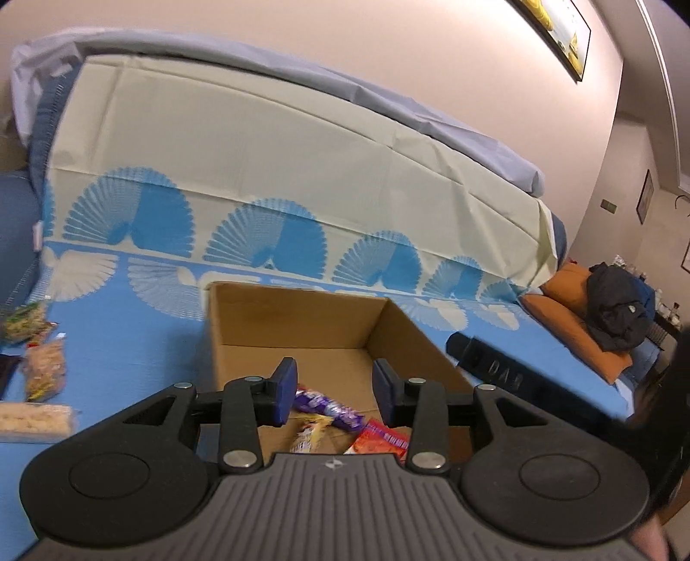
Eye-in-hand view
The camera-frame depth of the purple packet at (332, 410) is 36.2 cm.
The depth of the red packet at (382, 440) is 36.7 cm.
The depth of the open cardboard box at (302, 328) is 46.3 cm.
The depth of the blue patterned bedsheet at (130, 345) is 38.4 cm.
